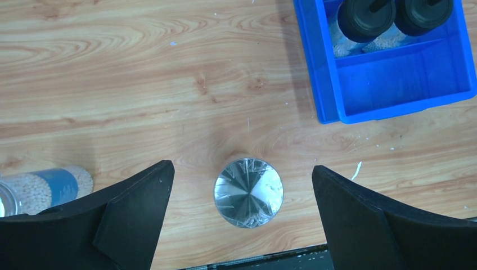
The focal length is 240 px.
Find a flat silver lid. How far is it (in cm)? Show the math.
Location: (247, 192)
Edges: (248, 158), (248, 228)
Span in the image = 228 − 158 = 70 px
Real span ≈ 6.8 cm
Depth = focal length × real span / span in the image = 240 × 6.8 / 70 = 23.3 cm
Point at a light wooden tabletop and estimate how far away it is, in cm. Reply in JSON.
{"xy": [140, 84], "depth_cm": 38.1}
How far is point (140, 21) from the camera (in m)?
0.381
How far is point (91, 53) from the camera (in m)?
0.376
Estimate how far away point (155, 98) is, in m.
0.382
